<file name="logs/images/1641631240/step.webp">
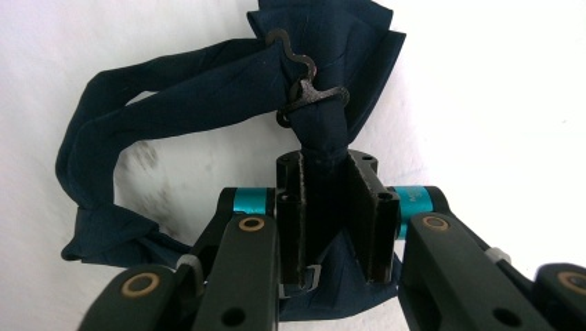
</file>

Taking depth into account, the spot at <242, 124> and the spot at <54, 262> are 86 mm apart.
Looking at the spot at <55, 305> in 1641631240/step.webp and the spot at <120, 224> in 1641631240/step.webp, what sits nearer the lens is the spot at <120, 224> in 1641631240/step.webp.
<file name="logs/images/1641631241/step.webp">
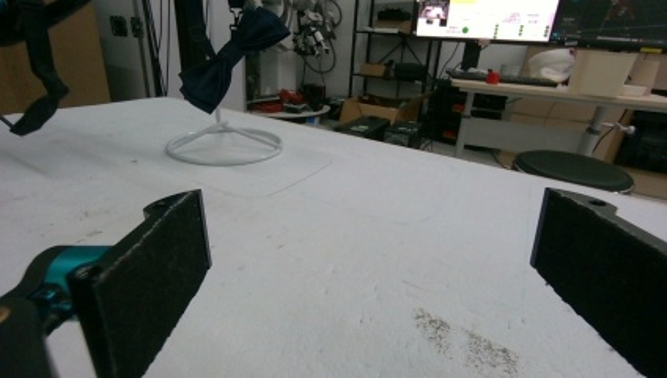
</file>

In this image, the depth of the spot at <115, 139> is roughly 426 mm.
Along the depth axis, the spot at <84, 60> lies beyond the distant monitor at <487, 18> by 287 mm.
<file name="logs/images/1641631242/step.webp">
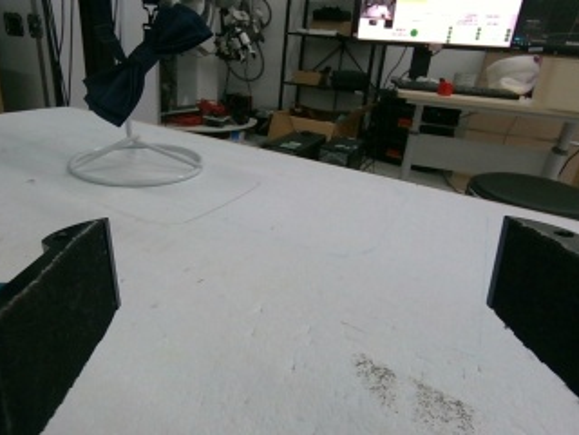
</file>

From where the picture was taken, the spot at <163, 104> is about 2949 mm away.
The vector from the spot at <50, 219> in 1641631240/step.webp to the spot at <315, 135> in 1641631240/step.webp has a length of 101 mm.
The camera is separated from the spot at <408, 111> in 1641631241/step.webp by 2649 mm.
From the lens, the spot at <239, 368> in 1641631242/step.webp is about 174 mm away.
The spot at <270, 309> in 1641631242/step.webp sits 216 mm from the camera.
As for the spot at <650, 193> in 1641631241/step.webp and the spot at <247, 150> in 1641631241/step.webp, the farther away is the spot at <650, 193> in 1641631241/step.webp.
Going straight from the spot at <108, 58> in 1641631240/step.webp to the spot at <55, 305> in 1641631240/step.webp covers 94 mm.
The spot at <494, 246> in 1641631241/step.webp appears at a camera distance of 252 mm.
